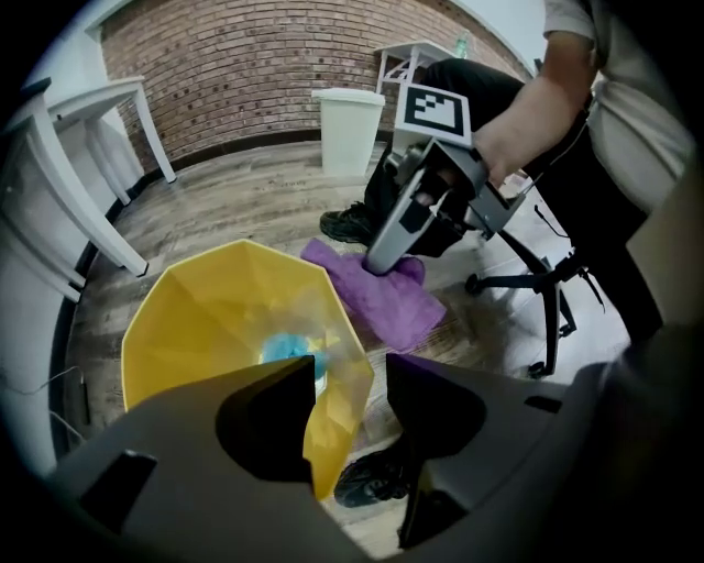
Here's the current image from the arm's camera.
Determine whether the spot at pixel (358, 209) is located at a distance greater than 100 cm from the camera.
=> no
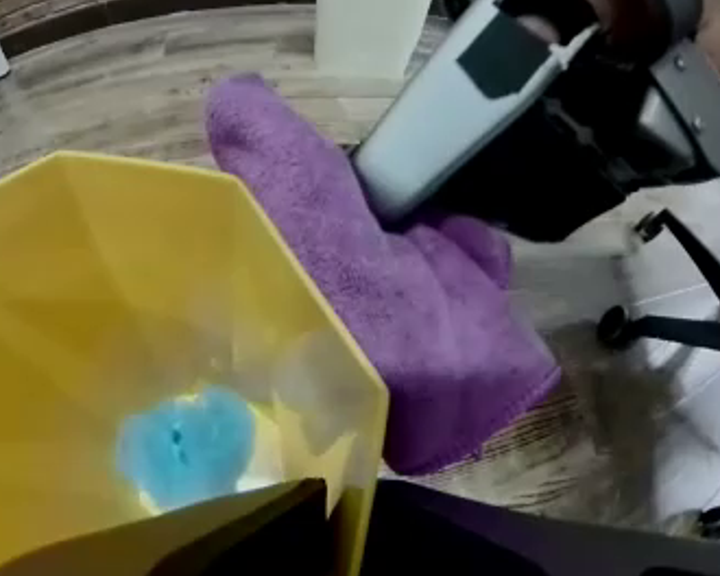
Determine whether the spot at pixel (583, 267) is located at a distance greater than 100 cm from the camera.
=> no
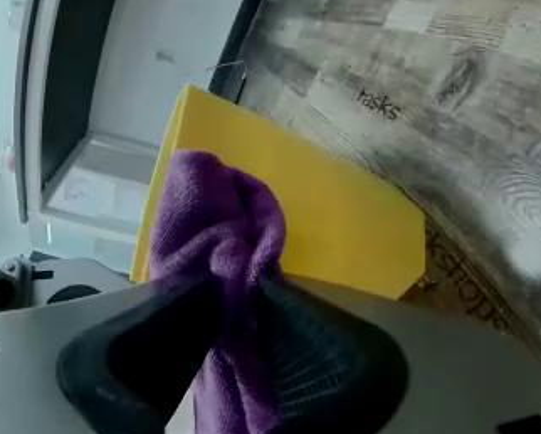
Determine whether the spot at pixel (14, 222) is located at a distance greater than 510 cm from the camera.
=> no
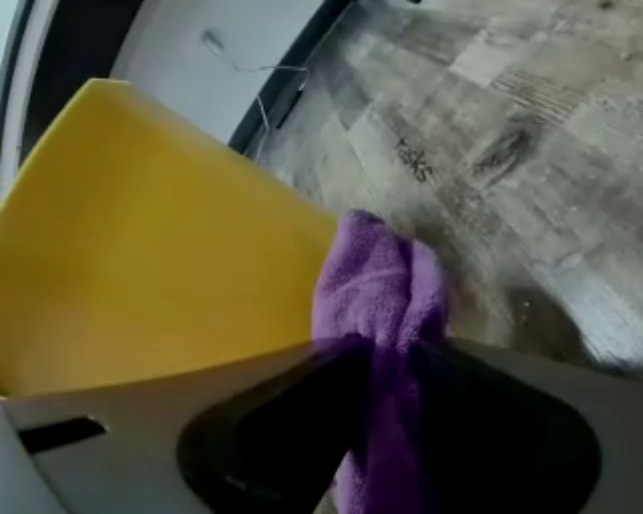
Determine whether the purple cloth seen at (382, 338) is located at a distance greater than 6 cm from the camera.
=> yes
